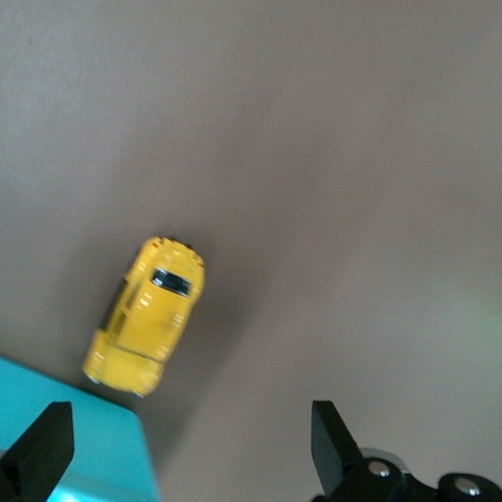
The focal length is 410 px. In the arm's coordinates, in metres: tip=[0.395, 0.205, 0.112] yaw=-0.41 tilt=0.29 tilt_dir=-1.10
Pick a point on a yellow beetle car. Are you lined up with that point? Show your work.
Yellow beetle car: at (139, 332)
Going straight down, the gripper lands at: (170, 324)
Gap right in the image ≈ -0.019 m
Gap up in the image ≈ -0.003 m
Image right, in the arm's axes = (cos(yaw), sin(yaw)) = (cos(-0.41), sin(-0.41)) = (0.917, -0.399)
Image up, in the arm's axes = (-sin(yaw), cos(yaw)) = (0.399, 0.917)
Move = gap right × image right + gap up × image up = -0.019 × (0.917, -0.399) + (-0.003) × (0.399, 0.917) = (-0.019, 0.005) m
Goal = tip + move = (0.395, 0.205) + (-0.019, 0.005) = (0.376, 0.210) m
Distance to move = √((-0.019)² + 0.005²) = 0.01965 m
Lined up (within 0.02 m)? 0.01965 < 0.02, so yes
